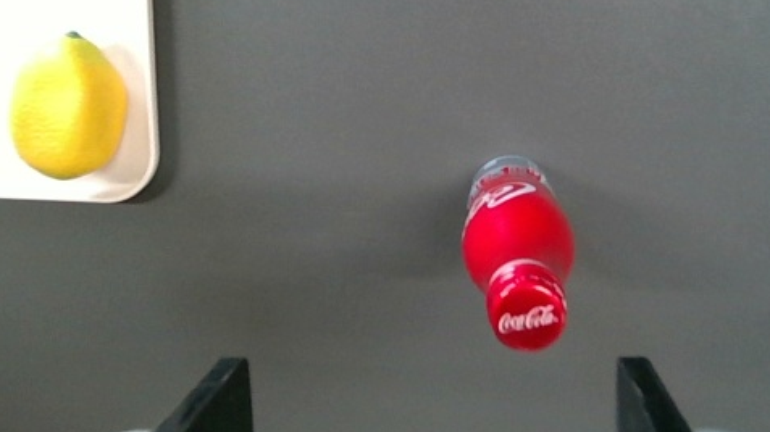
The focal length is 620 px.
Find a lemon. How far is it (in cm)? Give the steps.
Location: (66, 107)
Opposite edges: (31, 62), (105, 164)
Span in the image = √((105 - 31)² + (164 - 62)²) = 126 px
Physical span ≈ 6.8 cm
Distance = focal length × physical span / span in the image = 620 × 6.8 / 126 = 33.5 cm
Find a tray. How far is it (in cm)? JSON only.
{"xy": [139, 12], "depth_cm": 37.5}
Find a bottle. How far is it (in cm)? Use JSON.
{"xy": [518, 247], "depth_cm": 24.6}
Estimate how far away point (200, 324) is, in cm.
40.8
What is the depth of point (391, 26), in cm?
37.4
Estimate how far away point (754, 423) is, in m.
0.409
